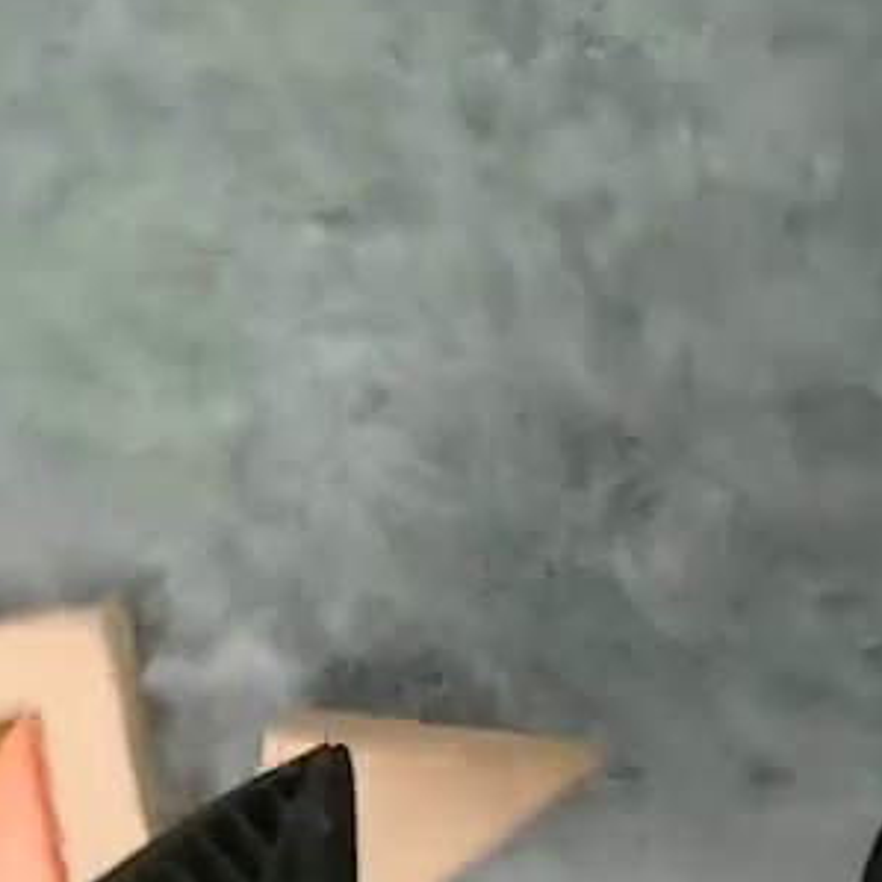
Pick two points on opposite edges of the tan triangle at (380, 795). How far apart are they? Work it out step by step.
Real span ≈ 2.5 cm
Edge pixels: (309, 708), (449, 879)
Apparent span = √((449 - 309)² + (879 - 708)²) = 221 px
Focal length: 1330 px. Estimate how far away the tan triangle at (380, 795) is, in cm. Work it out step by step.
Depth = focal length · real span / apparent span = 1330 · 2.5 / 221 = 15.0 cm
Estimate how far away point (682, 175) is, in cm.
14.6
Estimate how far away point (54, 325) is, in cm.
15.4
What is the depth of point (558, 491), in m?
0.15
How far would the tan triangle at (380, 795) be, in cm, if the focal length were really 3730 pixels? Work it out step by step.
Depth = focal length · real span / apparent span = 3730 · 2.5 / 221 = 42.2 cm
